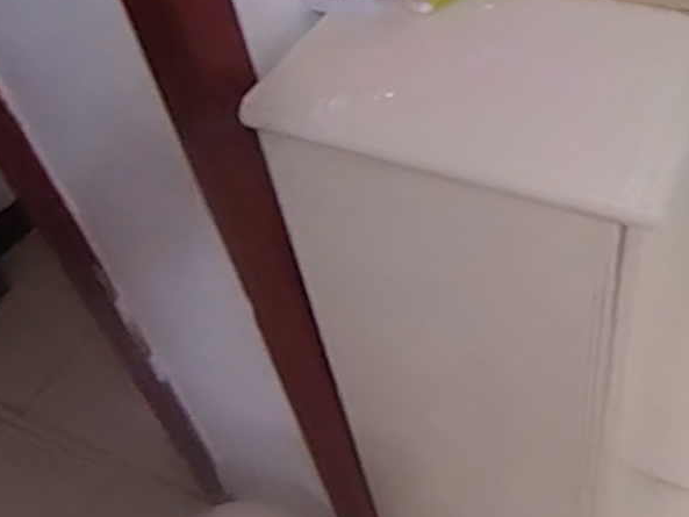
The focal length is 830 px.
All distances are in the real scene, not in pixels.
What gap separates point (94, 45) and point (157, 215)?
0.35 metres

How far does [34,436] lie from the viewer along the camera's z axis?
5.970 ft

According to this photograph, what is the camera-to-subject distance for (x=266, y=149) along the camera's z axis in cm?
68.9

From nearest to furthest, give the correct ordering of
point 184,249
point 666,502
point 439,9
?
point 439,9 → point 184,249 → point 666,502

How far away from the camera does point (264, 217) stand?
79.0 centimetres

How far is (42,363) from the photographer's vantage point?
1.86 meters

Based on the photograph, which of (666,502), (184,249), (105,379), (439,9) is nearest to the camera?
(439,9)

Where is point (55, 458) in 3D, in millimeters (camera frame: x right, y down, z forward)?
(-588, 406, 1818)

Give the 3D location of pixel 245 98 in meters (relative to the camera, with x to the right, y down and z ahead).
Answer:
(-0.077, -0.126, 0.658)

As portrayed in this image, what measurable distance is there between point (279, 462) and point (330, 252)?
69.7 centimetres

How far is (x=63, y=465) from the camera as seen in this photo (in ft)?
5.95

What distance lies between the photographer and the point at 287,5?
2.314 feet

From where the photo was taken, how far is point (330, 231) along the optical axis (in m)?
0.78

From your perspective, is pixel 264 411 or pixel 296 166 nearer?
pixel 296 166

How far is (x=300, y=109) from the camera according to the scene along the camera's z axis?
2.210ft

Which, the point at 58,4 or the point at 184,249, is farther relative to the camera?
the point at 184,249

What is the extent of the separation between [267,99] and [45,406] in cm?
133.4

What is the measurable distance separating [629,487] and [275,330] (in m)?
0.77

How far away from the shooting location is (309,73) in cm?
67.8

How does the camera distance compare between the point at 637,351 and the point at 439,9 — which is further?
the point at 637,351

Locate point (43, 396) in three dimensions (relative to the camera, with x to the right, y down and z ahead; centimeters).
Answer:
(-61.9, 28.4, 183.4)

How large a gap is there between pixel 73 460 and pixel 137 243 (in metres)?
0.79

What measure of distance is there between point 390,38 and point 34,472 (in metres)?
1.44
